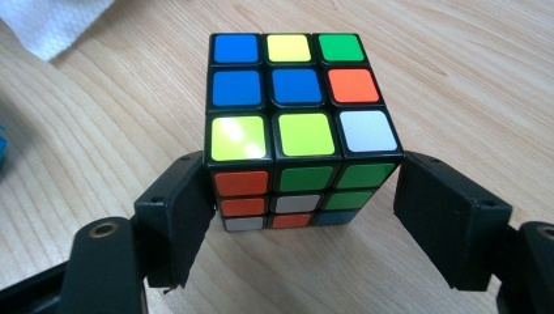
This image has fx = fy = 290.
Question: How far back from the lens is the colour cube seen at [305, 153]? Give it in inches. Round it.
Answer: About 3 in from the camera.

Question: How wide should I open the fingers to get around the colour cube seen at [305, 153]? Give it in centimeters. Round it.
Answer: Approximately 5 cm.

